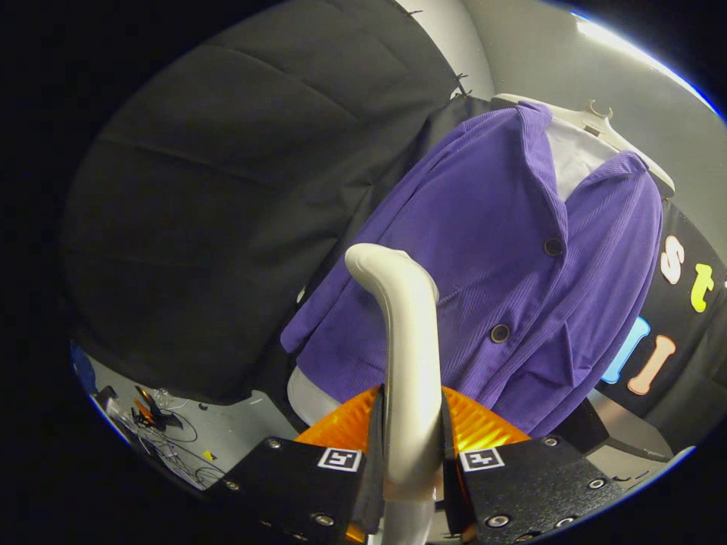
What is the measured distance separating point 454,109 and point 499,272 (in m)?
1.234

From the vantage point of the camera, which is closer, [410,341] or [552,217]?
[410,341]

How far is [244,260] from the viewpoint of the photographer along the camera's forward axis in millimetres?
726

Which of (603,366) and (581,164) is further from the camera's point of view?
(581,164)

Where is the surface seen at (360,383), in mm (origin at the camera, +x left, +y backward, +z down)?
(8, -263, 147)

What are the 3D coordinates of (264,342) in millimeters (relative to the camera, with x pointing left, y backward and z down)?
(396, -881, 300)

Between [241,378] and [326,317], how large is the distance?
0.904m

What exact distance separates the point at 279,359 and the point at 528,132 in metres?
1.028

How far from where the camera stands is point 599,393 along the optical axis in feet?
0.928

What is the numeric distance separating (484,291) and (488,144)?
21.2 centimetres

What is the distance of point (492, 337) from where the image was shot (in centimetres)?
20.6

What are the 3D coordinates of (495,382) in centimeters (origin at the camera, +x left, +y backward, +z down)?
(-12.1, -18.9, 12.1)

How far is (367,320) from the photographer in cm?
27.4

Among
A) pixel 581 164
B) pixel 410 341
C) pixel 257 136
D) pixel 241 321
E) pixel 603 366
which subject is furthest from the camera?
pixel 241 321

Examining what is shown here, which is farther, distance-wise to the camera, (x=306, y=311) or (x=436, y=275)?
(x=306, y=311)

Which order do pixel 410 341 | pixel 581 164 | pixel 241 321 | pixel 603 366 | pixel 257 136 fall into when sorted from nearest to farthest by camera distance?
pixel 410 341, pixel 603 366, pixel 581 164, pixel 257 136, pixel 241 321

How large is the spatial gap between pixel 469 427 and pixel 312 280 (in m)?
0.867

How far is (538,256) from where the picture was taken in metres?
0.204

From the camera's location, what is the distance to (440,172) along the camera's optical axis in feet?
0.898

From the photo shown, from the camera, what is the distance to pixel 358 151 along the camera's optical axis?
766mm

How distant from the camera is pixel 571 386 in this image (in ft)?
0.522

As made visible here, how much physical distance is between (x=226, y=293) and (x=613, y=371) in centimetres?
136.3

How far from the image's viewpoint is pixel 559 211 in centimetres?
18.0
